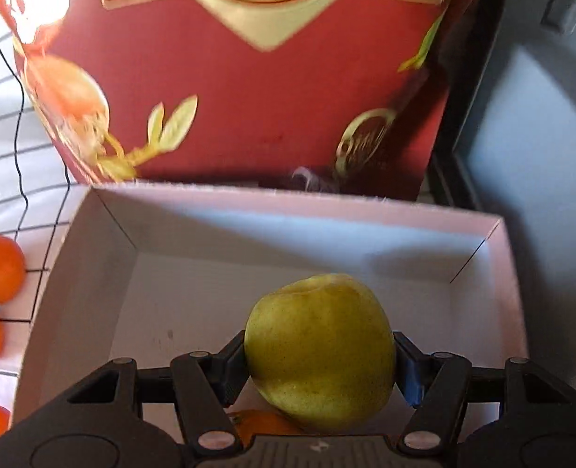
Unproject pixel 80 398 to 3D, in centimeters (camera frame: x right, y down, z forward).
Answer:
(-5.0, 3.7, 6.5)

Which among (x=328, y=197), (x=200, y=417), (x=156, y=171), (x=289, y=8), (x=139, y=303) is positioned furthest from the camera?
(x=139, y=303)

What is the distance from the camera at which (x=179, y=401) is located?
6.8 cm

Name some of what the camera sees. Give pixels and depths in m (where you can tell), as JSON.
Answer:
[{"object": "tall red fruit bag", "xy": [241, 67], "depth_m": 0.113}, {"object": "dark glass panel", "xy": [572, 174]}, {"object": "pink box", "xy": [507, 296], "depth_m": 0.117}, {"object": "green pear", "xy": [320, 352], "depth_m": 0.096}, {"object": "orange", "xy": [264, 424], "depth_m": 0.098}]

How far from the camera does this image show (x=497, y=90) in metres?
0.141

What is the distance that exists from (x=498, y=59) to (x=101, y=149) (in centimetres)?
20.0

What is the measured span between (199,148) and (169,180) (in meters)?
0.027

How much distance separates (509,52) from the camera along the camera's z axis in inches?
4.85

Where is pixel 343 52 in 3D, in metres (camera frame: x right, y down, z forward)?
(0.017, -0.061, 0.104)

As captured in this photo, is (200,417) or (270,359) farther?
(270,359)

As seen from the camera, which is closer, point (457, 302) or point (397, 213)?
point (397, 213)

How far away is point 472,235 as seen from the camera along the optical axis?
139 millimetres

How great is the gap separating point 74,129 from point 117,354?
0.395 ft

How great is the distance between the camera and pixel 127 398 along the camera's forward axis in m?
0.067

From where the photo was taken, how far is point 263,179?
0.156 m

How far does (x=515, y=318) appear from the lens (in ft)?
0.357

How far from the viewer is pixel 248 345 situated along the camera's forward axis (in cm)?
11.3
